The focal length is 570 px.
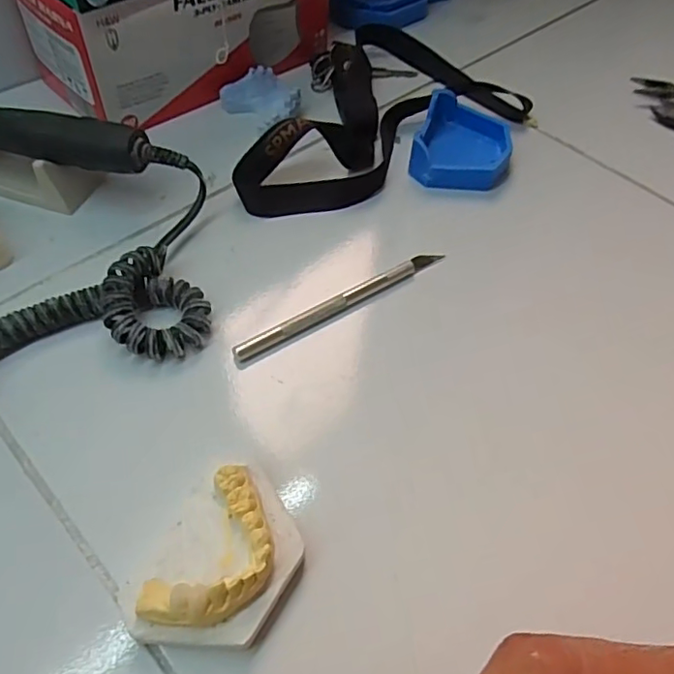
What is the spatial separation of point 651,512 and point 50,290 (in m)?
0.437

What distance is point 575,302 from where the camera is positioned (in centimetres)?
46.1

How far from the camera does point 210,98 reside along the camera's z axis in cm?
41.1

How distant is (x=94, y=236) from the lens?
0.344 metres

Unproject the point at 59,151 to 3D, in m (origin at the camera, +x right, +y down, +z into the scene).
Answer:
(-0.162, -0.108, 0.335)

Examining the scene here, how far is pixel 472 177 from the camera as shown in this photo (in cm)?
37.6

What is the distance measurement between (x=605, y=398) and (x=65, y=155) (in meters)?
0.416

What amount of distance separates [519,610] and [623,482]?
136mm

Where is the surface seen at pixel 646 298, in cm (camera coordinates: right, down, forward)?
(22.5, -2.8, 41.6)

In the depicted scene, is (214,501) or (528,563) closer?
(214,501)

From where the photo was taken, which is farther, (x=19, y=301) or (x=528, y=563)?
(x=528, y=563)

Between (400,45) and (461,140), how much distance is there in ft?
0.399

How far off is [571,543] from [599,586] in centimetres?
3.5

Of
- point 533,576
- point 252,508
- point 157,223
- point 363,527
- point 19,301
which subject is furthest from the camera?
point 363,527

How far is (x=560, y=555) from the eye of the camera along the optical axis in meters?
0.466

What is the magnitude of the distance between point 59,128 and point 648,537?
0.484m

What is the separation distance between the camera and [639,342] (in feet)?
1.397

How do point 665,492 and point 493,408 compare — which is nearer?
point 665,492

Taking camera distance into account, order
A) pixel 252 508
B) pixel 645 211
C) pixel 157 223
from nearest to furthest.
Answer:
1. pixel 252 508
2. pixel 157 223
3. pixel 645 211

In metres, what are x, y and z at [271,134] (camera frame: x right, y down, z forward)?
(-0.040, -0.125, 0.353)

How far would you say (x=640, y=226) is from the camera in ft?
1.339

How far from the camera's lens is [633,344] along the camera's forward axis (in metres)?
0.430

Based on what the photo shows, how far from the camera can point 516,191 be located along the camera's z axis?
0.465 metres
